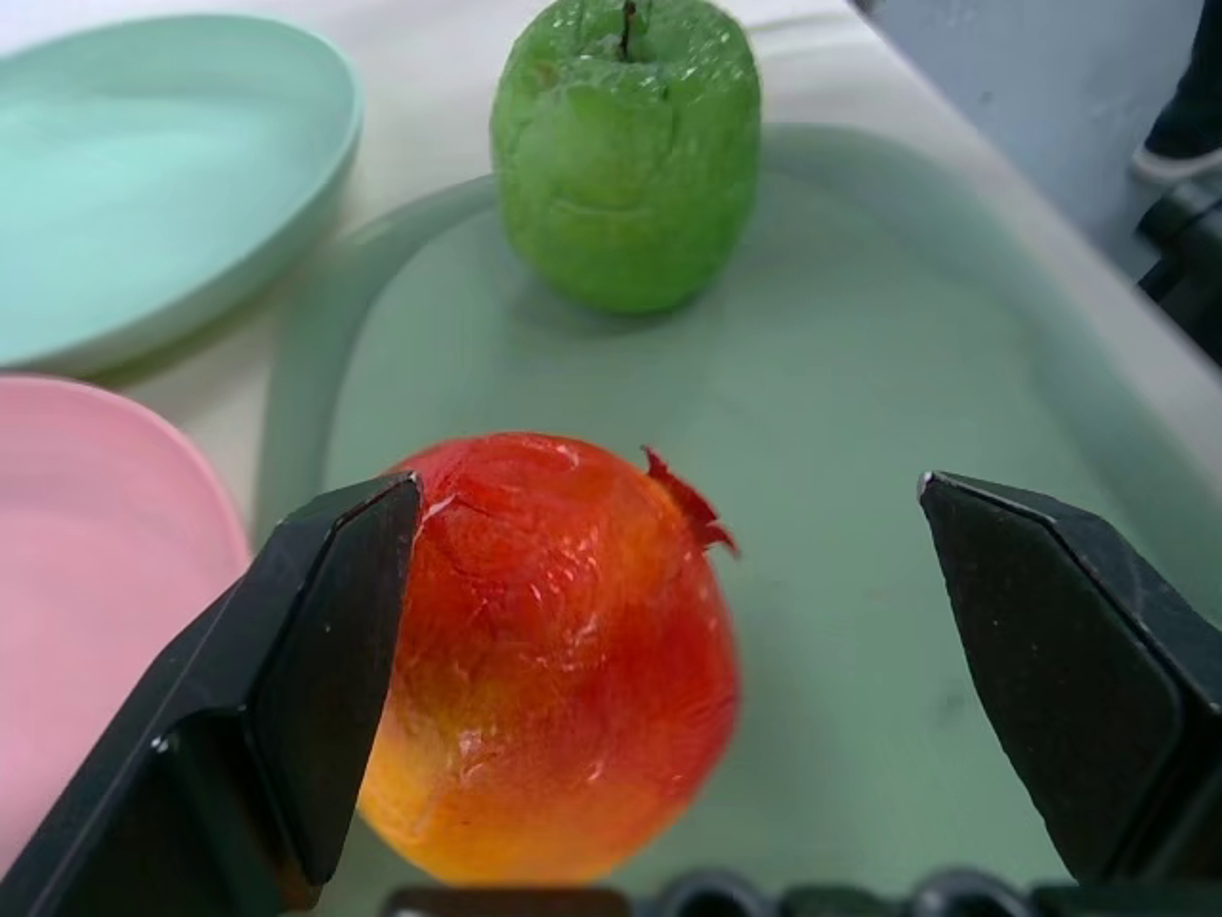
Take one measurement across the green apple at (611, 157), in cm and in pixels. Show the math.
Physical span: about 6.2 cm
Opposite edges: (491, 157), (758, 157)
Apparent span = 758 - 491 = 267 px
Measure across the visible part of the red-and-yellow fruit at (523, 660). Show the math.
Physical span: about 4.9 cm
Opposite edges: (399, 646), (735, 685)
Apparent span = sqrt((735 - 399)^2 + (685 - 646)^2) = 338 px
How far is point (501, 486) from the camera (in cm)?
11.4
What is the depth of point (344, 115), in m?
0.249
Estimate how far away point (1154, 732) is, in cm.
6.2
